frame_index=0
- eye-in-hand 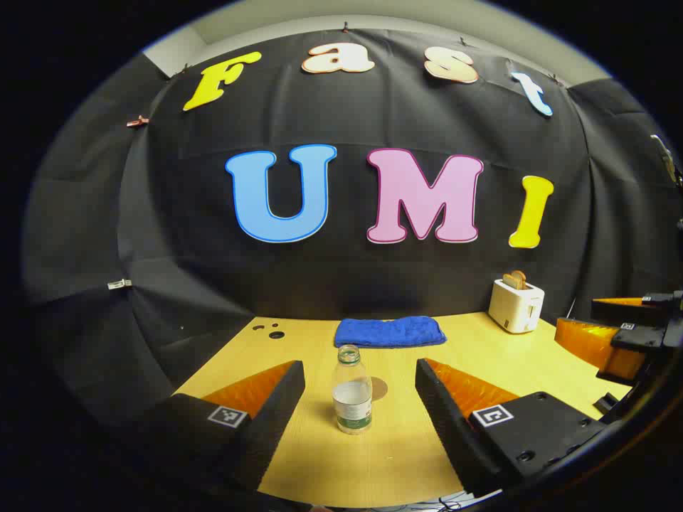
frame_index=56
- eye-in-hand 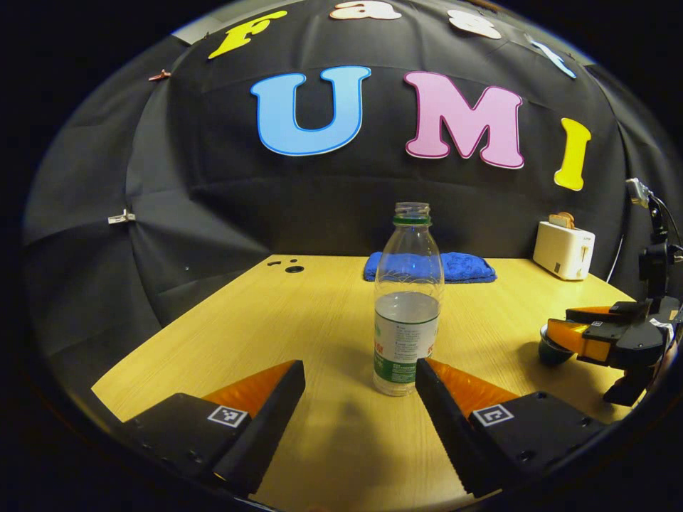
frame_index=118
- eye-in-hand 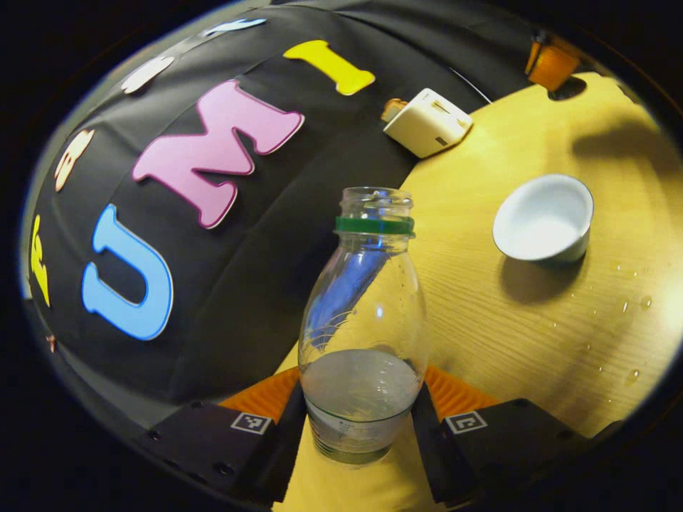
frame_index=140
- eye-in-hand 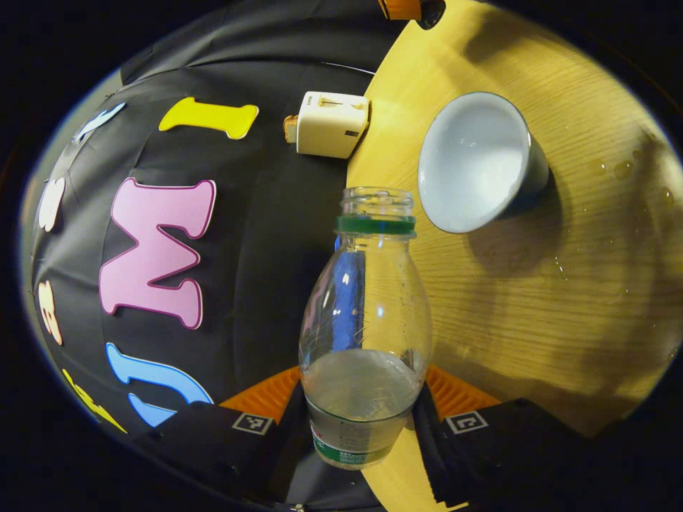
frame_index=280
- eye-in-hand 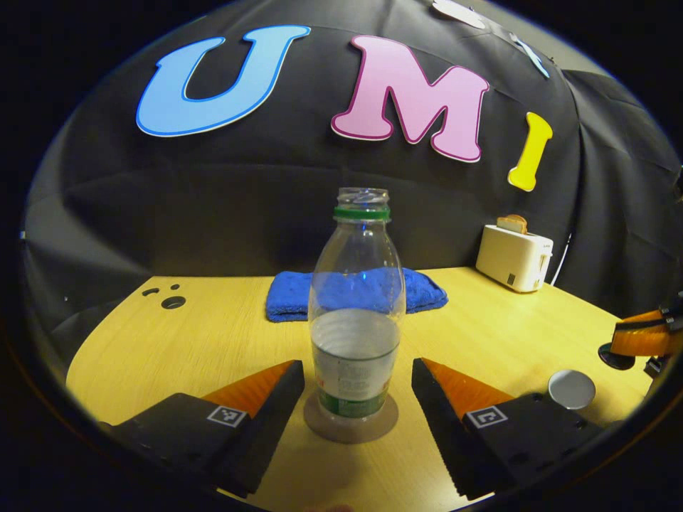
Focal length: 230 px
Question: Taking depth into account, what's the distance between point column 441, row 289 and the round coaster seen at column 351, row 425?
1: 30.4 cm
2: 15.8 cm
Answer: 1

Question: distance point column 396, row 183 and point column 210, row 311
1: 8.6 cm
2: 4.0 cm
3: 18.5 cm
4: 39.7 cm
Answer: 4

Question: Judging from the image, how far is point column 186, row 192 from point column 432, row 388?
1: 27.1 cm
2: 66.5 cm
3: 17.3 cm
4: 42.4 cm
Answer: 4

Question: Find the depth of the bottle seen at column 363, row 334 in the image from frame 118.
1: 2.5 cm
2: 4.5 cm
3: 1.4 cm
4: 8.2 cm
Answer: 4

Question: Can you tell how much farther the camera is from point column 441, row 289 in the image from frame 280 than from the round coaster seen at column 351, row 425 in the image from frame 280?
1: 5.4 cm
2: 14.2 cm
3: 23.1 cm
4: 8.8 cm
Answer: 3

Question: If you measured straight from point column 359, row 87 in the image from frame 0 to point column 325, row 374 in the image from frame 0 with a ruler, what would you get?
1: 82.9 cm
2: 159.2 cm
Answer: 1

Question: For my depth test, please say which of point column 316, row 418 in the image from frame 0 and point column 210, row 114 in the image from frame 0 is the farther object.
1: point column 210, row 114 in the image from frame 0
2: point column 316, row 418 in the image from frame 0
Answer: 1

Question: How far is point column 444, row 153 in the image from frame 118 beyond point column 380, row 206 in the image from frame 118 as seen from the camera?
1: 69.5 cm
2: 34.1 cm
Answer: 2

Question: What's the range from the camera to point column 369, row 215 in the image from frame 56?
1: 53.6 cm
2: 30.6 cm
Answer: 1

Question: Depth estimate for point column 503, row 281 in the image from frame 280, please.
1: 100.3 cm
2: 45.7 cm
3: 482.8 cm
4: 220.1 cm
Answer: 2

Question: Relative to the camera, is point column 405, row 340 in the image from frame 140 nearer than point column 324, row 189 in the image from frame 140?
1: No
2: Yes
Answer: 2

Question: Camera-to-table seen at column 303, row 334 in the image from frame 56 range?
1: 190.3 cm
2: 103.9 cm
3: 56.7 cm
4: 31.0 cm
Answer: 4

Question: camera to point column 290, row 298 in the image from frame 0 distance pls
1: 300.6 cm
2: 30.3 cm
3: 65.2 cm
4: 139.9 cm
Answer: 3

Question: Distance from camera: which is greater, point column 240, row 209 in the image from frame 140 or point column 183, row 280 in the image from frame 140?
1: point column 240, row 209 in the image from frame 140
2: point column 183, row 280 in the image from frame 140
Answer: 1

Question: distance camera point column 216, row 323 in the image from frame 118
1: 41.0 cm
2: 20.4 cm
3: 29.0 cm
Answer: 1

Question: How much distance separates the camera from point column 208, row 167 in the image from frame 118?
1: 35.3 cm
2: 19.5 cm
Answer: 1

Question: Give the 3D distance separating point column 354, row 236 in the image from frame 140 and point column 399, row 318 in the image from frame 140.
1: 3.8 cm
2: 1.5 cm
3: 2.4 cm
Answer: 1

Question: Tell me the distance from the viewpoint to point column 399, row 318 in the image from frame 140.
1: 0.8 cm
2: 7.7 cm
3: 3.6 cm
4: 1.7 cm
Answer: 2

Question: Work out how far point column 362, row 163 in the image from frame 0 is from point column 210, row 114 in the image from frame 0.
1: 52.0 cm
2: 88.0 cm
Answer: 1

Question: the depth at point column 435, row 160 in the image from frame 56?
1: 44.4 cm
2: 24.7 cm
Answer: 1

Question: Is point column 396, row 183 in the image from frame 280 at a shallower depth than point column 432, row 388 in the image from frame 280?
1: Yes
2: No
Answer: 2

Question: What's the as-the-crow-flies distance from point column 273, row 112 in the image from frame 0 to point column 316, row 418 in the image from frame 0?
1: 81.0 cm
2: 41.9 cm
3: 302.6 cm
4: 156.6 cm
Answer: 1

